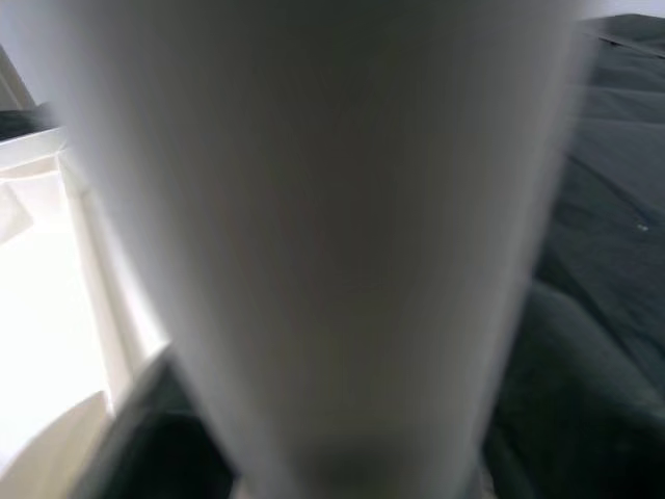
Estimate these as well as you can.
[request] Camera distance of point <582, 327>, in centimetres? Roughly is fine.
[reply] Point <582, 327> has a depth from the camera of 6 centimetres.
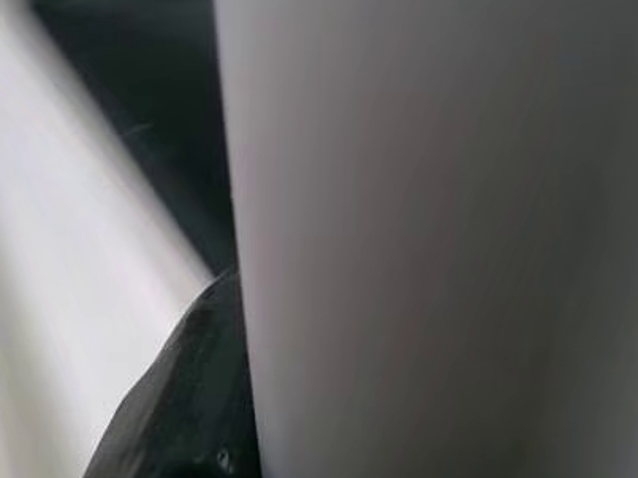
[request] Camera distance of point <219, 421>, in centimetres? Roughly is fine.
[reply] Point <219, 421> has a depth from the camera of 6 centimetres.
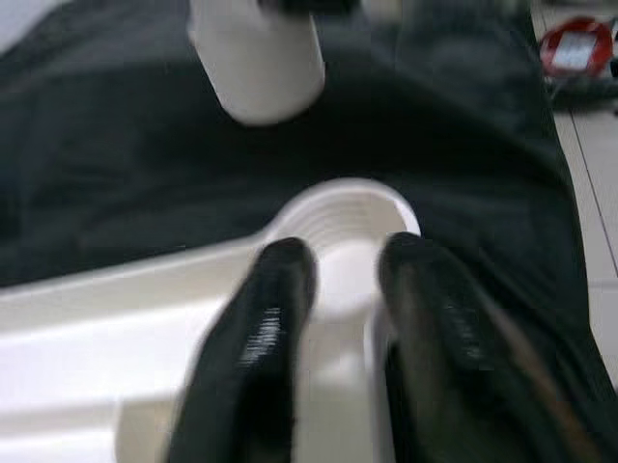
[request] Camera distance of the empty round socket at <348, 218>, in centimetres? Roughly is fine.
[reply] The empty round socket at <348, 218> has a depth from the camera of 16 centimetres.
